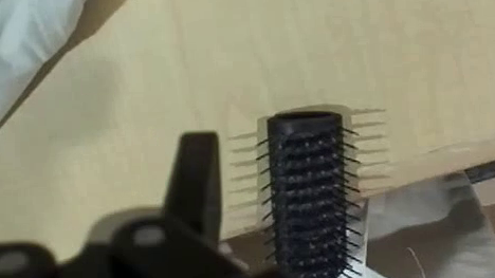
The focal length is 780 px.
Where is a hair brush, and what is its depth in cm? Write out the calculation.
Pixel: (309, 188)
Opposite edges: (265, 207), (350, 197)
Span in pixels = √((350 − 265)² + (207 − 197)²) = 86 px
True span ≈ 5.2 cm
Depth = focal length × true span ÷ span in pixels = 780 × 5.2 ÷ 86 = 47.2 cm
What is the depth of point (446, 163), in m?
0.483
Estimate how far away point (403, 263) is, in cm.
50.4
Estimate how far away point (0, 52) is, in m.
0.409
